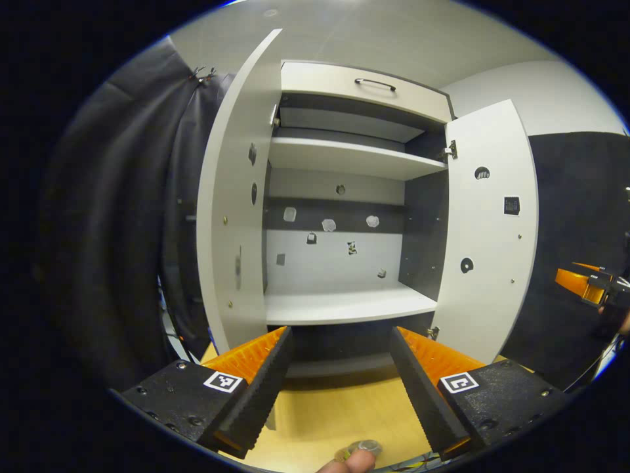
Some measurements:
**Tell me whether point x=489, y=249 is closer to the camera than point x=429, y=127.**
Yes

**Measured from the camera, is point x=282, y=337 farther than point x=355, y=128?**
No

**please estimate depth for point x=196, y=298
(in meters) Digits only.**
0.724

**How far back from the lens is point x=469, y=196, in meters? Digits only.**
0.384

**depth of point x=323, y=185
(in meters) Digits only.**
0.680

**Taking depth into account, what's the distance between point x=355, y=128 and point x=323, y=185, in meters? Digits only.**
0.258

